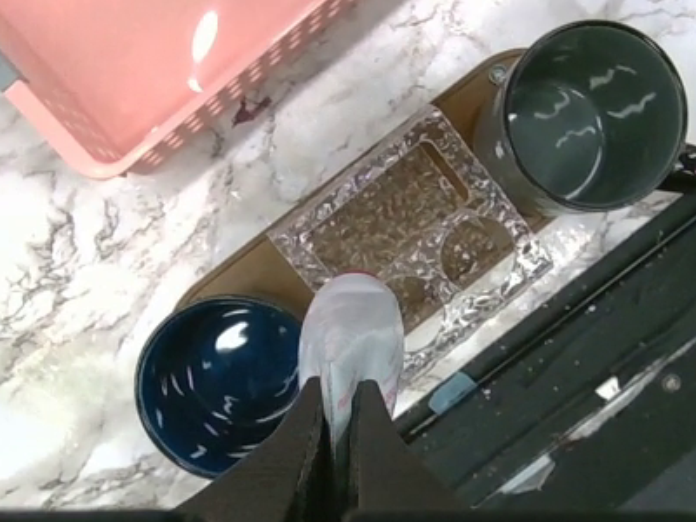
Is the spot at (571,0) nearer than 0.3 metres to the camera or not?
(a) No
(b) Yes
(a)
Quick check: how far is the spot at (117,455) from the spot at (679,380)?
(a) 0.580 metres
(b) 0.370 metres
(b)
The spot at (26,456) or the spot at (206,94), farther from camera?
(a) the spot at (26,456)
(b) the spot at (206,94)
(a)
i need the depth for the spot at (503,352)
(a) 0.811 metres
(b) 0.440 metres
(b)
